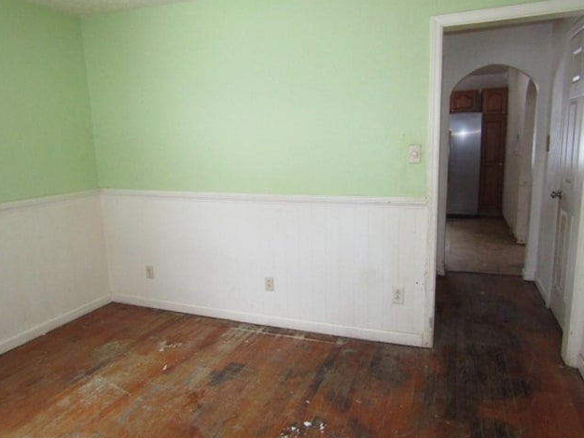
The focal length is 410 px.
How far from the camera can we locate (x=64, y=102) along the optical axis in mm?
3189

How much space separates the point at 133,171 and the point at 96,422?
1960mm

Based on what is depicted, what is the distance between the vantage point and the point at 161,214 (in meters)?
3.34

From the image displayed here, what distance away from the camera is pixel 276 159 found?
288 centimetres

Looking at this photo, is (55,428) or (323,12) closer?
(55,428)

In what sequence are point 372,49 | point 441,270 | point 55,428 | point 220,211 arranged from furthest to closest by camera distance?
point 441,270 > point 220,211 > point 372,49 > point 55,428

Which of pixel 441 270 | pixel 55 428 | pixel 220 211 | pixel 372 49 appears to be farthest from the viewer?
pixel 441 270

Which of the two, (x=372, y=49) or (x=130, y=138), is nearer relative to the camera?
(x=372, y=49)

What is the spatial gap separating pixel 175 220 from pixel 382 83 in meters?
1.90

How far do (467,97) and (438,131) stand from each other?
537 centimetres

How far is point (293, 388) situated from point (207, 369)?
0.58 meters

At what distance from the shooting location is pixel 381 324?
9.20ft

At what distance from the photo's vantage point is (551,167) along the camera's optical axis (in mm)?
3362

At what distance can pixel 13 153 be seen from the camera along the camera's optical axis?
9.28 feet

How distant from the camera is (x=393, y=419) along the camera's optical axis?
2.02 metres

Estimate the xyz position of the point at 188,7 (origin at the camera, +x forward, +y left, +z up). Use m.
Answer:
(2.91, 0.74, 1.52)

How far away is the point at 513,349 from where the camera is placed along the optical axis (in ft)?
8.70

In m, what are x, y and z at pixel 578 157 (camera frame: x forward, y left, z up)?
(2.49, -1.76, 0.38)

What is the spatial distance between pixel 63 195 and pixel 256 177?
155cm

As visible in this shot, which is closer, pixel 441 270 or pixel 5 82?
pixel 5 82

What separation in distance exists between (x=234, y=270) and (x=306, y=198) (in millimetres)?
840

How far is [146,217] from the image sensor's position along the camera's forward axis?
341cm

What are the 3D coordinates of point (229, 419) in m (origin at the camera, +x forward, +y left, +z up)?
(2.06, 0.32, -1.01)
